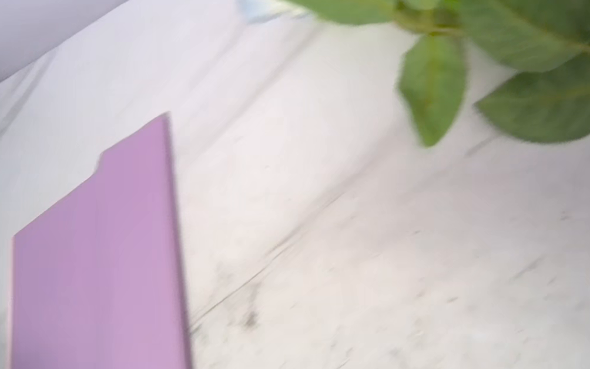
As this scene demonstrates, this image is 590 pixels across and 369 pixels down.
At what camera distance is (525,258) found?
0.490 feet

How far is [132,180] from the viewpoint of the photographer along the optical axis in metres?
0.321

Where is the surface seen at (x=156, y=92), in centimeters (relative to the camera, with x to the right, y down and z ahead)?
(-10.9, -6.6, 33.0)

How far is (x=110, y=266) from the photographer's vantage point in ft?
1.029

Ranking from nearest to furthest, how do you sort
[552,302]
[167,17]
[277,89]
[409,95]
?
[552,302] → [409,95] → [277,89] → [167,17]

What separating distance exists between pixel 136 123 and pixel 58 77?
17.5 cm

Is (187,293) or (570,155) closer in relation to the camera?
(570,155)

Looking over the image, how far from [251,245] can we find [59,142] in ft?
0.947

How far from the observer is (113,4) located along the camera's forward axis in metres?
0.422

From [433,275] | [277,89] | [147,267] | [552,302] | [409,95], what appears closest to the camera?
[552,302]

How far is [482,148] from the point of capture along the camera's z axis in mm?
170

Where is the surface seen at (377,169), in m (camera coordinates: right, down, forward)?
(0.041, -0.006, 0.197)

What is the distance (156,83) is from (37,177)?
197 mm

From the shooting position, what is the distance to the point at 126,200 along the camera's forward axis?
321 millimetres

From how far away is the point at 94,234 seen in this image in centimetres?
33.9

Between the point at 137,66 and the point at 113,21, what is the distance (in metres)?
0.076

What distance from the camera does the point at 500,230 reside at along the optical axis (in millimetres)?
157

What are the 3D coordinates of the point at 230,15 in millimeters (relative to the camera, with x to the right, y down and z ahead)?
(-44, -109, 295)

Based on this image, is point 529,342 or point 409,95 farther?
point 409,95

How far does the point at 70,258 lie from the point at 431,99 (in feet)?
1.068

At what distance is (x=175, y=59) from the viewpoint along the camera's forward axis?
1.062 ft

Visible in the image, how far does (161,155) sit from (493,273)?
24.0 cm

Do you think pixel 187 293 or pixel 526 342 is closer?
pixel 526 342
